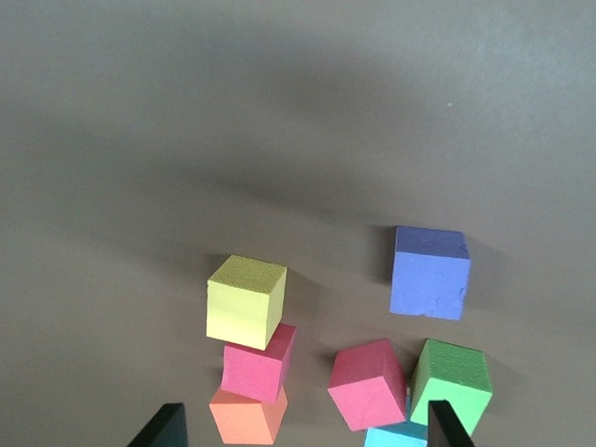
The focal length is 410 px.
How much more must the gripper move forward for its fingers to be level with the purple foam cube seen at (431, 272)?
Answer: Estimated 16.9 centimetres.
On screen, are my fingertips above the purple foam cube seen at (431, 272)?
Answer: No.
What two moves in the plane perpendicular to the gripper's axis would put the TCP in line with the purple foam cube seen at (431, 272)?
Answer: Aligning the claw with the purple foam cube seen at (431, 272) in the tool frame takes 8.9 centimetres to the right and 2.8 centimetres up.
